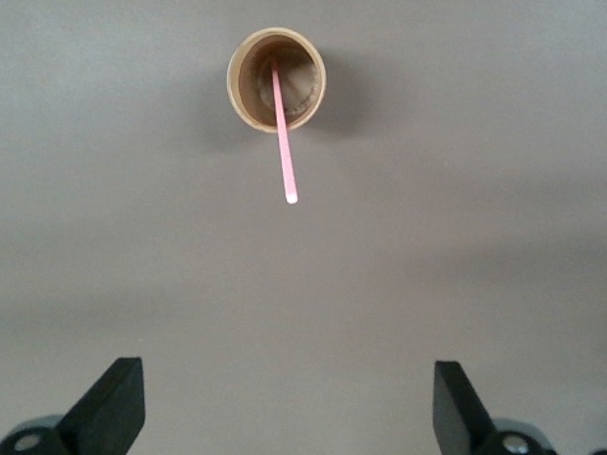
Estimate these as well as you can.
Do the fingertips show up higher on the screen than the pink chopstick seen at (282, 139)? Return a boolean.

false

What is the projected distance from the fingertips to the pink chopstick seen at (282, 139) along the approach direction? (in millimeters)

about 228 millimeters

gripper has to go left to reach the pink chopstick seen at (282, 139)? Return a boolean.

true

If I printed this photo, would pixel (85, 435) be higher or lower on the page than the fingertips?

lower

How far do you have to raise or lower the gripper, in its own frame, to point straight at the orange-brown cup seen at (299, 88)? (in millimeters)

126 millimeters up

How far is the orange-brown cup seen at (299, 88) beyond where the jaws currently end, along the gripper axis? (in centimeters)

about 36.6 centimeters

